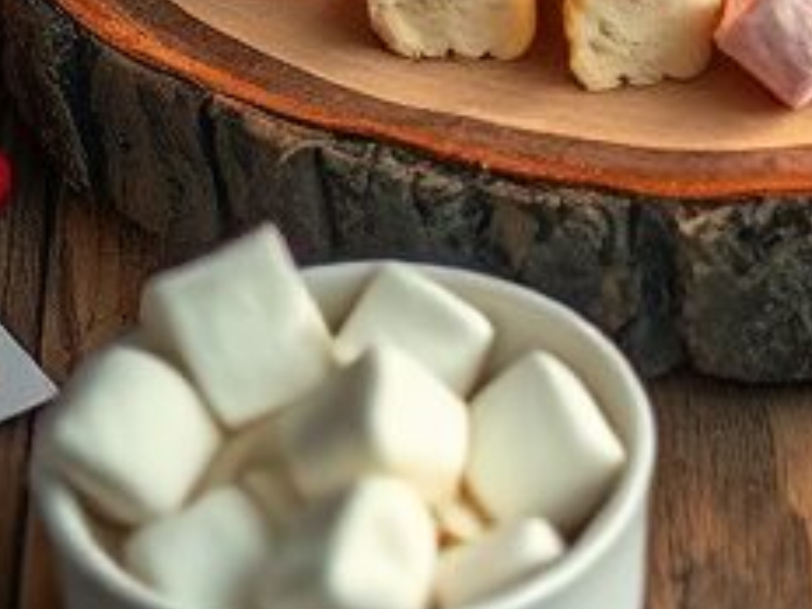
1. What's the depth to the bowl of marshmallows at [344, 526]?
115.2 cm or so.
